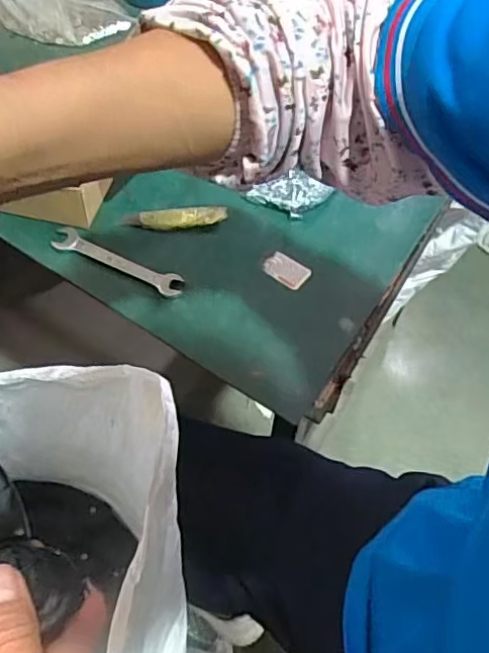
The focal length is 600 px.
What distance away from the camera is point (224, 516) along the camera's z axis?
54.1 cm

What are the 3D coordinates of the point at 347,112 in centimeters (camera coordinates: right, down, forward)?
(4.9, -10.2, 28.3)

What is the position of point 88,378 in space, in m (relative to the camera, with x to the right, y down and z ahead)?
(-0.115, 0.038, 0.436)

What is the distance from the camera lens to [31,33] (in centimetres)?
67.1

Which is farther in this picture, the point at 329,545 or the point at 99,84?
the point at 329,545

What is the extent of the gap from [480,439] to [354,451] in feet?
0.763

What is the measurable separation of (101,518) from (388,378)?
2.866 feet

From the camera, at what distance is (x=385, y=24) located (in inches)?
10.16

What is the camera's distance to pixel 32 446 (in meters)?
0.541

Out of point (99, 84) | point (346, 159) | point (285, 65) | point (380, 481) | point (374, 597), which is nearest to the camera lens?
point (99, 84)

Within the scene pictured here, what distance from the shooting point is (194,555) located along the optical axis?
1.721 ft

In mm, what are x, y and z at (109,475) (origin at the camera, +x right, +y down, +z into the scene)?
(-125, 137, 552)

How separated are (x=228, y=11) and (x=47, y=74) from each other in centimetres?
8.2

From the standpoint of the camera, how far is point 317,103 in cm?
27.5

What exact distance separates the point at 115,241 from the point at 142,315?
8.4cm

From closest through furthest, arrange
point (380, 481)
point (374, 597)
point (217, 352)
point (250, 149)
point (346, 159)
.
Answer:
point (250, 149)
point (346, 159)
point (374, 597)
point (217, 352)
point (380, 481)

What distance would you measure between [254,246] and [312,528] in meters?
0.258

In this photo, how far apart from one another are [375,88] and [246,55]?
2.46 inches

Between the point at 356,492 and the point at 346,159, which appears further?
the point at 356,492

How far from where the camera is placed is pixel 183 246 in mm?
551

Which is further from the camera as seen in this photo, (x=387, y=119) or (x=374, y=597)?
(x=374, y=597)

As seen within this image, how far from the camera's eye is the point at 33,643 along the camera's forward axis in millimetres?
224

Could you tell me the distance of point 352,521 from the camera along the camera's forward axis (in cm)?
53.5
